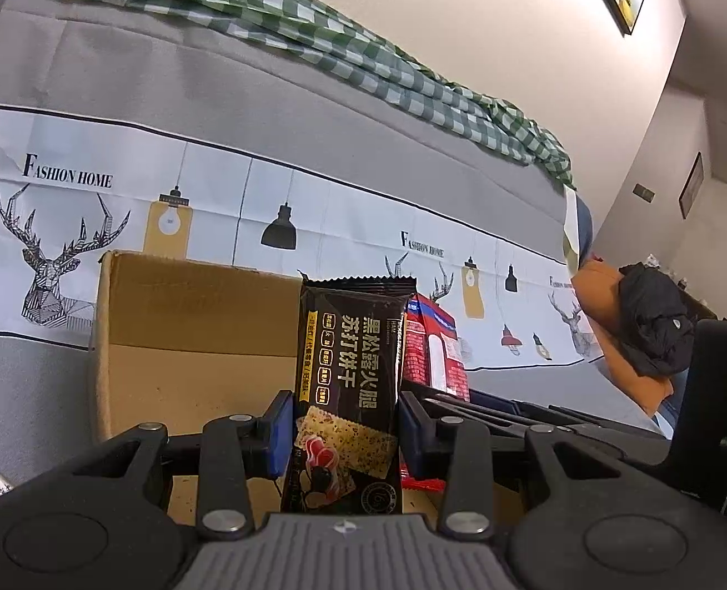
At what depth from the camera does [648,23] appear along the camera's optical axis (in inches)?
48.51

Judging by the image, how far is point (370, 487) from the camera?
0.431 feet

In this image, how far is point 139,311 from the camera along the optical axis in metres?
0.341

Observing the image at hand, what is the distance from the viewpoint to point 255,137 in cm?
54.3

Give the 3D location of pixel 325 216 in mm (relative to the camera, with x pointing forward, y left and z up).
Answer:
(641, 60, 124)

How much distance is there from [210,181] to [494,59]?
835mm

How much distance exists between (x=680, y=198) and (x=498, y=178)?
2.555 m

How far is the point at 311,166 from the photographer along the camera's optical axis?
2.004ft

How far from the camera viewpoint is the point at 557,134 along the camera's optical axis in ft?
4.015

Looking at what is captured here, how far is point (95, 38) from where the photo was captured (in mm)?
360

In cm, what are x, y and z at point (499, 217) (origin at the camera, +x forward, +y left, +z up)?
(94.8, -32.8, 18.6)

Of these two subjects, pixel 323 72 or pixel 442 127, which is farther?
pixel 442 127

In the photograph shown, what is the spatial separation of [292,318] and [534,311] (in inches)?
30.33

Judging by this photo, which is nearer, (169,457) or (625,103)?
(169,457)

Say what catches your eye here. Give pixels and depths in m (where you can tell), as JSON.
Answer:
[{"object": "black chair", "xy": [726, 403]}, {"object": "red packet", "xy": [437, 352], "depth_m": 0.264}, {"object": "black cracker packet", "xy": [354, 352], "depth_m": 0.149}, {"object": "open cardboard box", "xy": [182, 330], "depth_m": 0.378}]

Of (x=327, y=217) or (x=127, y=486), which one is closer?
(x=127, y=486)

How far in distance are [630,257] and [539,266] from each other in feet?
6.690

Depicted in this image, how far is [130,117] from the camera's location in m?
0.428
